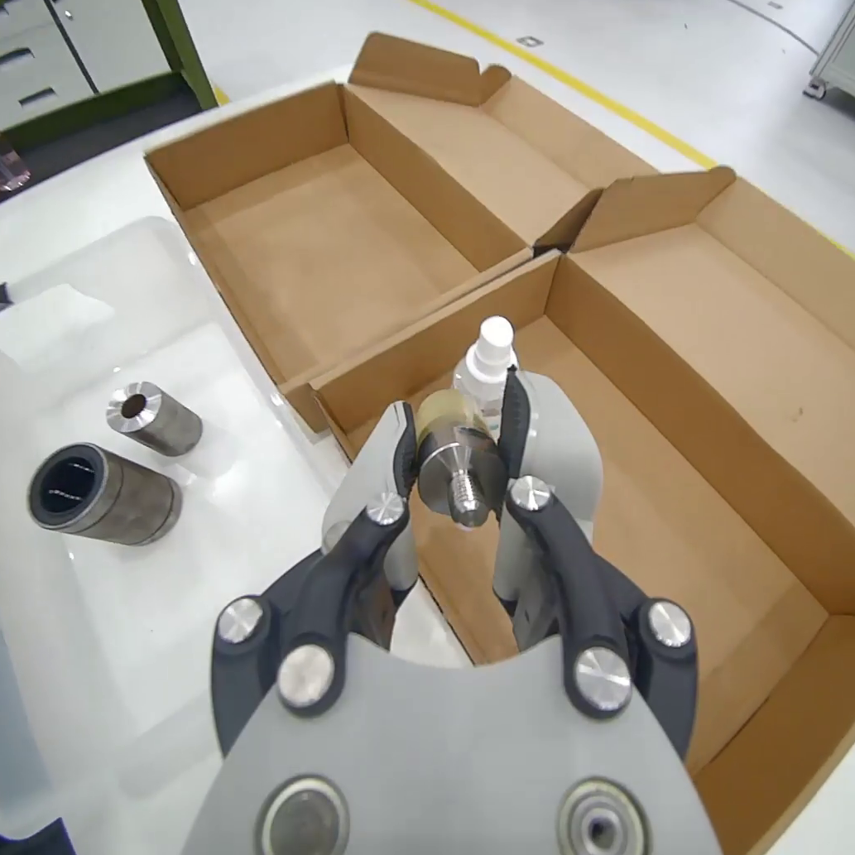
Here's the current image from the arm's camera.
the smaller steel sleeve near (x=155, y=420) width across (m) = 0.04
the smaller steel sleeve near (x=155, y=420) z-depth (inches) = 10
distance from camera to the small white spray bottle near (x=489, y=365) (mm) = 188
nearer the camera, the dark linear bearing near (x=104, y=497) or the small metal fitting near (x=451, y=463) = small metal fitting
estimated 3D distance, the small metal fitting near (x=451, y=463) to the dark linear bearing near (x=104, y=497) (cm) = 23
